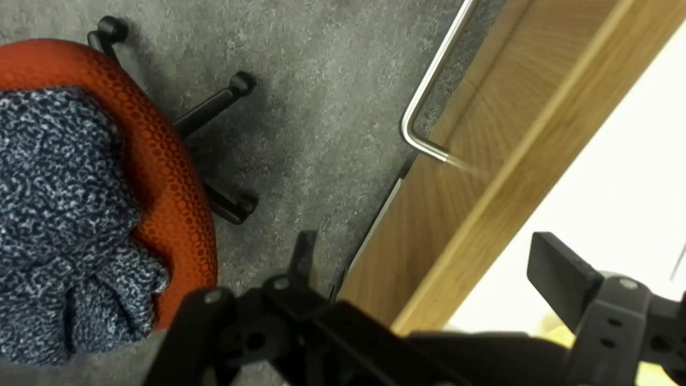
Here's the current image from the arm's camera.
> Where along the depth axis is the dark knit cloth seen at (59,177), counting from the camera?
A: 498 mm B: 231 mm C: 339 mm D: 730 mm
A
> How far off is the orange chair seen at (182,241) from whoever took this picture?
A: 1215 mm B: 663 mm
B
> Say how far the dark knit cloth seen at (59,177) is from the orange chair seen at (182,241).
A: 379 mm B: 213 mm
B
> What's the z-distance of pixel (77,65) from the camera?
A: 1038 mm B: 531 mm
B
> Tell me the distance from the viewpoint to pixel (302,88).
A: 534 mm B: 987 mm
B
> how much deeper in the frame is pixel (352,153) than pixel (152,260)
A: 381 mm B: 625 mm
A
> How far into the scene is pixel (569,357), counting from the camera?
A: 22 mm B: 77 mm C: 41 mm
B
> I'm wondering how far pixel (569,357) is from pixel (152,260).
A: 679 mm B: 1294 mm
A
